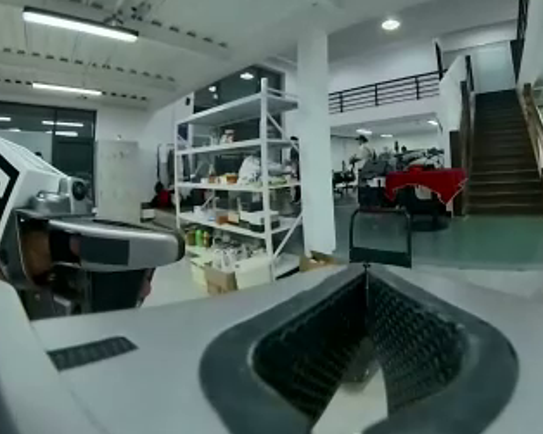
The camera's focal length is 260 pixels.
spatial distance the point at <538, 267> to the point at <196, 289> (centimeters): 309
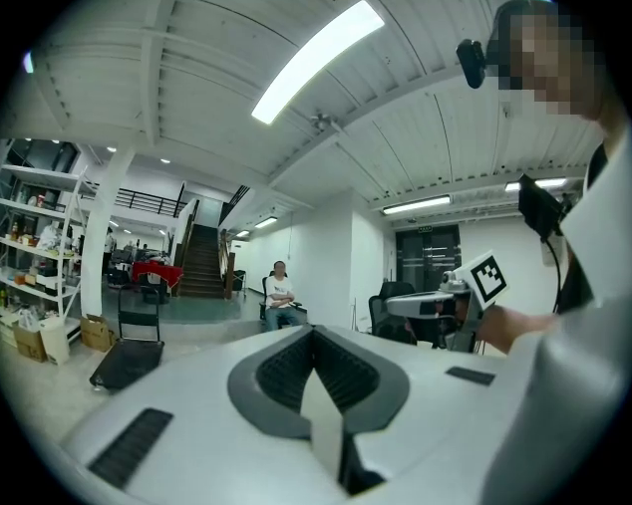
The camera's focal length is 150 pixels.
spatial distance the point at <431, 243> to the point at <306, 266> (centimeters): 356
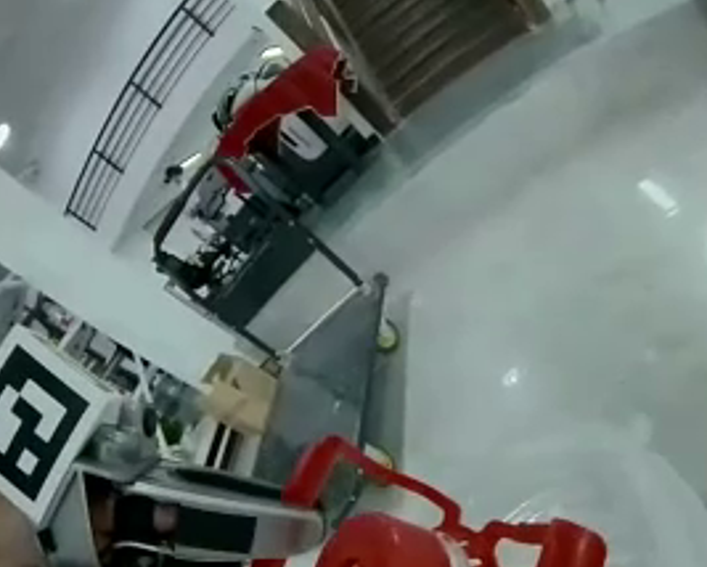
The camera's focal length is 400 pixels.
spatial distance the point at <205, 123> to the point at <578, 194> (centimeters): 812
